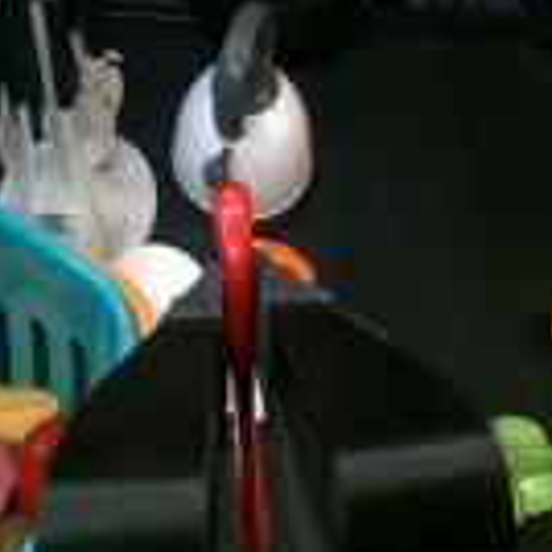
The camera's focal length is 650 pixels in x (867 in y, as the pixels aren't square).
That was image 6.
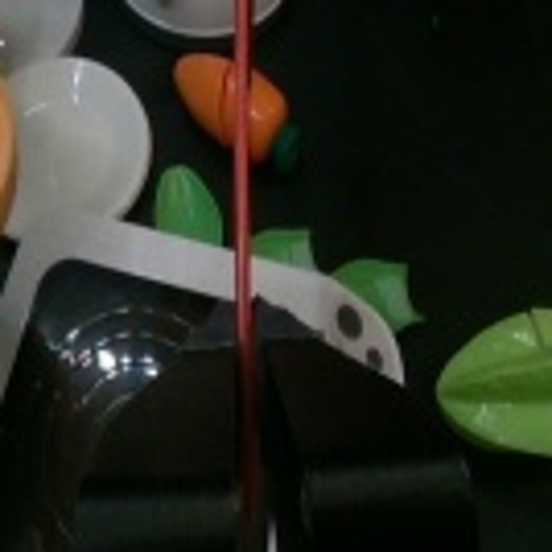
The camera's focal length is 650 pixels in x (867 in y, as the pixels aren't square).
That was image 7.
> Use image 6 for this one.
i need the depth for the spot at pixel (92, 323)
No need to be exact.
366 mm.
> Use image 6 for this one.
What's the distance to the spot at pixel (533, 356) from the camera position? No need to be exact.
518 mm.
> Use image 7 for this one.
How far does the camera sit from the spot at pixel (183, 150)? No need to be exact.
401 mm.
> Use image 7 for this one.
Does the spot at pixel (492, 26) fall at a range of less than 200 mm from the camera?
No.
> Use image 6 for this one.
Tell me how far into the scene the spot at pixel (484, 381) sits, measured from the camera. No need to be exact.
505 mm.
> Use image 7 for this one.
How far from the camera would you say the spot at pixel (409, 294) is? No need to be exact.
371 mm.
